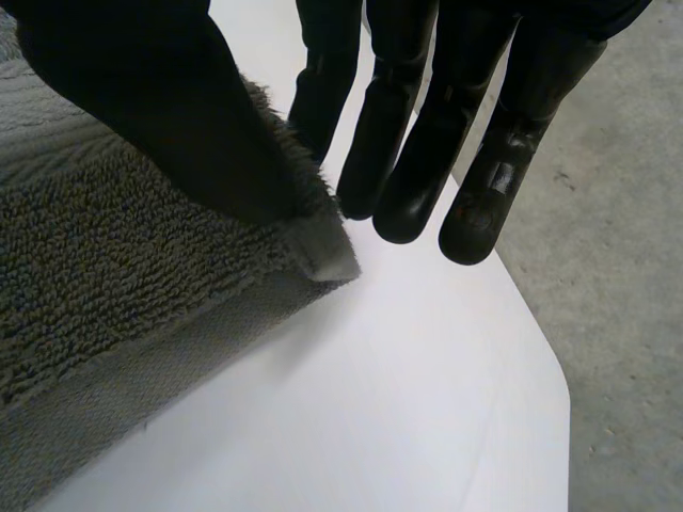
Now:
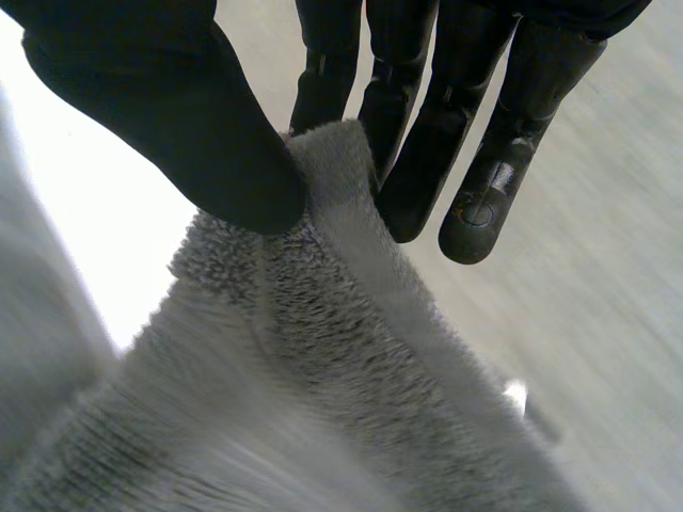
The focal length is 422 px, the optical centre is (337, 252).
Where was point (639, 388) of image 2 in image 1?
out of view
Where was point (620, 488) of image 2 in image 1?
[654, 222]
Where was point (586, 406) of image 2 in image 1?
[634, 134]
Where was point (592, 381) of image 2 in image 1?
[650, 100]
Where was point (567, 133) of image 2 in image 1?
out of view
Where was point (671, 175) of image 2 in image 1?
out of view
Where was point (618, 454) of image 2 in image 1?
[661, 186]
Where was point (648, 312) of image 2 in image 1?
out of view
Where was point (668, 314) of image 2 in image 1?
out of view
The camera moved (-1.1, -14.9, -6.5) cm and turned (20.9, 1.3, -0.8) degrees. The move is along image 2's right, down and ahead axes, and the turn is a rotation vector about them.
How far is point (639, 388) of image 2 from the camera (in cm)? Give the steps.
In image 1: out of view, so can't triangulate
Depth by eye ≈ 49.8 cm
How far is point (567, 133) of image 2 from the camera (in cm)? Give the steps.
In image 1: out of view, so can't triangulate
Depth by eye ≈ 54.4 cm
